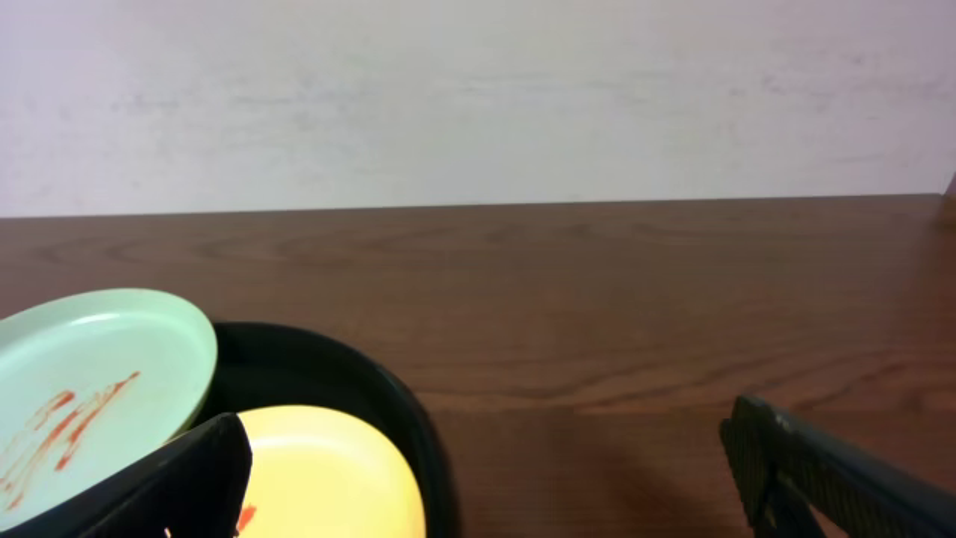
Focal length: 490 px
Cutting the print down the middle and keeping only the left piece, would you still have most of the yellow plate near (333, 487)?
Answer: yes
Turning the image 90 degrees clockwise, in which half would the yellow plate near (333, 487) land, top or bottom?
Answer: top
